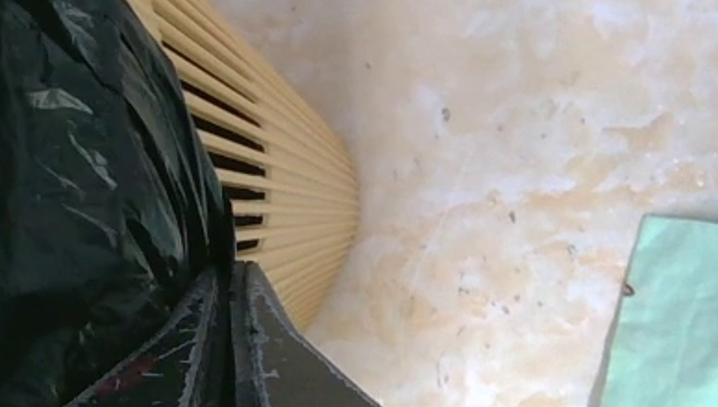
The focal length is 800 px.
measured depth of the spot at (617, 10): 14.8 inches
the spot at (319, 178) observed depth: 11.9 inches
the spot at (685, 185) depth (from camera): 14.5 inches
